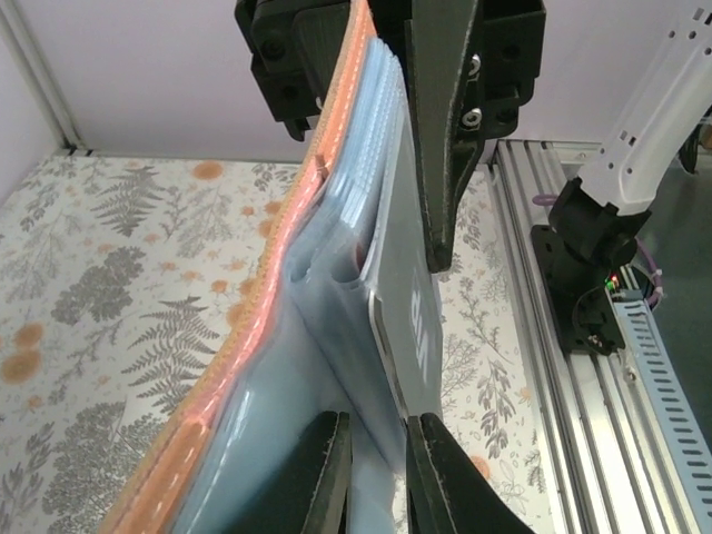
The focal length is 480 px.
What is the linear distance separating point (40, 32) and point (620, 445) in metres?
0.917

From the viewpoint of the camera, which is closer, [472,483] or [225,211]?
[472,483]

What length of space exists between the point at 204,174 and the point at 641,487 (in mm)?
680

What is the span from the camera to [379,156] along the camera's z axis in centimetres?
8.4

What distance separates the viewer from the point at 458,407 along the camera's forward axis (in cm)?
48.9

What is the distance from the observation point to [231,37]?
2.303 ft

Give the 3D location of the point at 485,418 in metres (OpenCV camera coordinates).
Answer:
(0.131, 0.153, 0.482)

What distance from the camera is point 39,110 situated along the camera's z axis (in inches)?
30.05

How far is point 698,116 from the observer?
399mm

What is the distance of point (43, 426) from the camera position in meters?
0.478

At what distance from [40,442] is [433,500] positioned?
52.9cm

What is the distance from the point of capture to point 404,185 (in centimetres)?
9.7

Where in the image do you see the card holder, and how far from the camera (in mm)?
(253, 378), 62 mm

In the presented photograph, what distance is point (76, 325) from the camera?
558mm

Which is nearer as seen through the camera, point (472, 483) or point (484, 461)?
point (472, 483)

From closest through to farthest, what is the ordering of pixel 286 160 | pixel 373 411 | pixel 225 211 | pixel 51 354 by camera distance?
pixel 373 411
pixel 51 354
pixel 225 211
pixel 286 160

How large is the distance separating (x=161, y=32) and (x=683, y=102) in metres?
0.668

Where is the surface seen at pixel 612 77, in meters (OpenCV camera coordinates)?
(0.391, -0.289, 0.715)
